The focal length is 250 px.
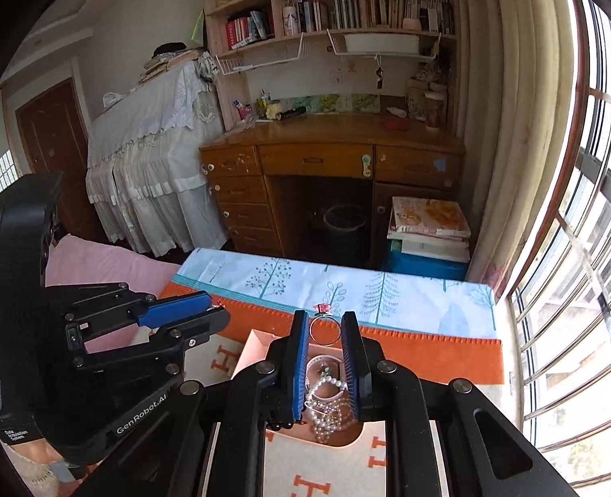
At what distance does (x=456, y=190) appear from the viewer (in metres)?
0.846

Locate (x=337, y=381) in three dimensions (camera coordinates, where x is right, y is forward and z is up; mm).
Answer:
(40, 284, -170)

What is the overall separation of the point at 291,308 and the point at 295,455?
0.235 m

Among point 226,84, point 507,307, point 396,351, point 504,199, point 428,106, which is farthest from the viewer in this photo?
point 226,84

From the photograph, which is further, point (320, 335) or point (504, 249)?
point (504, 249)

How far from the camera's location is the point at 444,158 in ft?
2.597

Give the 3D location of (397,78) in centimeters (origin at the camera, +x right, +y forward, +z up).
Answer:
(49.4, 107.4, 95.3)

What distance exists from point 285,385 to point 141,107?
6.059ft

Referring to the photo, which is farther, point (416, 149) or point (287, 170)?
point (287, 170)

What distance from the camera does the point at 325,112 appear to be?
1.332m

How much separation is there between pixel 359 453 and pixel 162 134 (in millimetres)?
1591

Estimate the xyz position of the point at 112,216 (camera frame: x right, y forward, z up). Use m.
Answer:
(-1.782, 1.761, 0.303)

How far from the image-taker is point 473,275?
60.0 cm

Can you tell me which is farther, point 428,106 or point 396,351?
point 428,106

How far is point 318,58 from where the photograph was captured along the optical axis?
114.3 cm

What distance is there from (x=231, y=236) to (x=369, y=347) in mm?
1515

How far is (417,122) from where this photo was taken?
1022mm

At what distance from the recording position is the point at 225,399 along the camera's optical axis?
0.065m

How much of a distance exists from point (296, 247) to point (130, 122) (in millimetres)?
1506

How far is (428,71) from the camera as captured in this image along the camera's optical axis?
2.951 ft

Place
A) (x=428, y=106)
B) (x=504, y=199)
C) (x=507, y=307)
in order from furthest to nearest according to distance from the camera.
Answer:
(x=428, y=106) → (x=507, y=307) → (x=504, y=199)

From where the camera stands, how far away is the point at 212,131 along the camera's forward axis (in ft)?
4.217

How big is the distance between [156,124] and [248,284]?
4.364 feet
